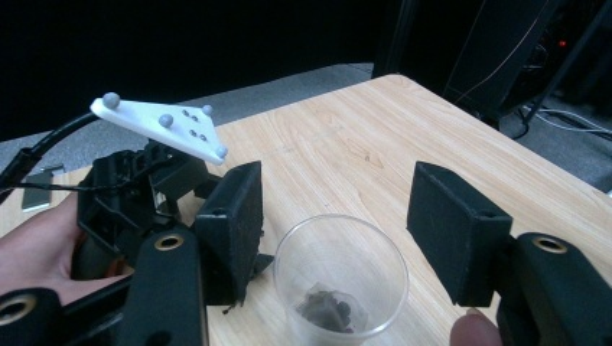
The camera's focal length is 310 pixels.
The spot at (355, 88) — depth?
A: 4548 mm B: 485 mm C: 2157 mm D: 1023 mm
B
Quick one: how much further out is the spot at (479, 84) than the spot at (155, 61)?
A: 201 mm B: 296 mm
A
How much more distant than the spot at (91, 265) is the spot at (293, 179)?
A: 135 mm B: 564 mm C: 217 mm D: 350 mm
A
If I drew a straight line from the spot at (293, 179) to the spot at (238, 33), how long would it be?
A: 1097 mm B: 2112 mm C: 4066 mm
A
